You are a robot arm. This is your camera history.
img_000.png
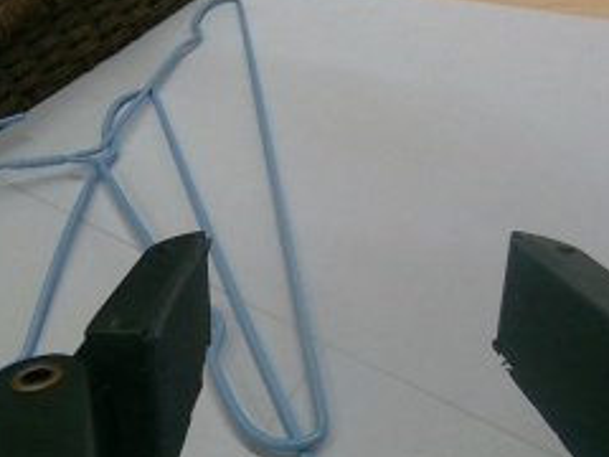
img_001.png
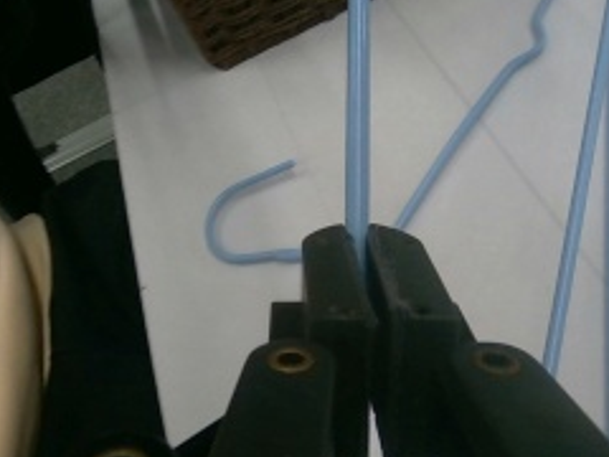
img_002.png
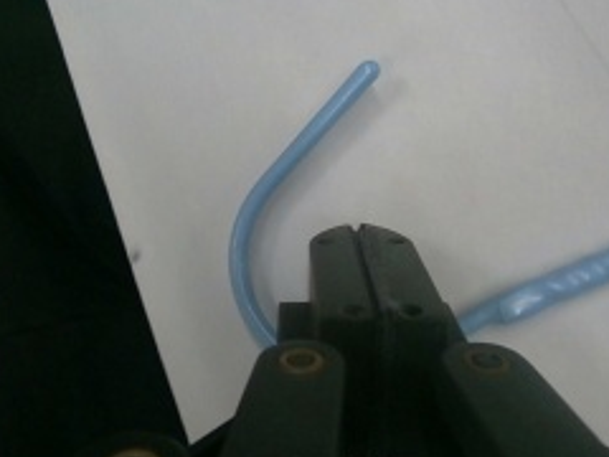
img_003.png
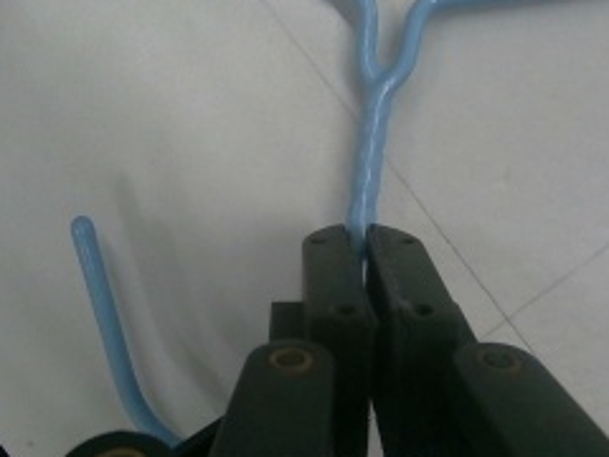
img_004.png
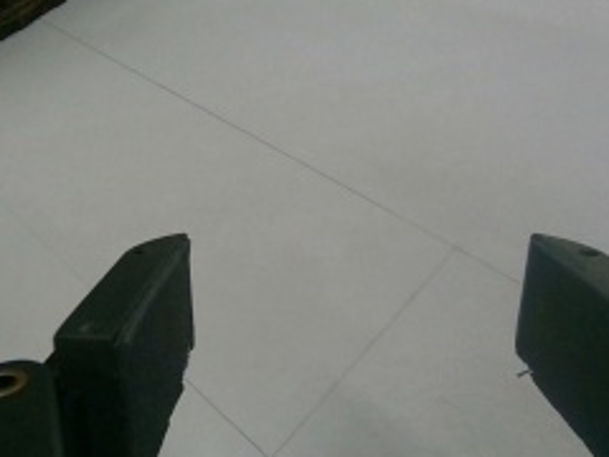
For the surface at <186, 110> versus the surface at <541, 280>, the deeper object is the surface at <186, 110>.
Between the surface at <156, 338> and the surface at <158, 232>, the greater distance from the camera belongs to the surface at <158, 232>.
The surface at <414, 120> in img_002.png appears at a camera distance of 5 inches.
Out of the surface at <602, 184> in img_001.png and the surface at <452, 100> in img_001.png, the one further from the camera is the surface at <452, 100> in img_001.png.
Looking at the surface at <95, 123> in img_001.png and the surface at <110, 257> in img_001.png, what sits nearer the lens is the surface at <110, 257> in img_001.png.
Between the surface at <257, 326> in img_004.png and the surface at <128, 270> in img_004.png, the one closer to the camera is the surface at <128, 270> in img_004.png.
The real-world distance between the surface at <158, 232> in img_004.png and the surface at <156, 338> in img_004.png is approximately 6 inches.
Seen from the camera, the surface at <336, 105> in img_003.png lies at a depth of 5 inches.
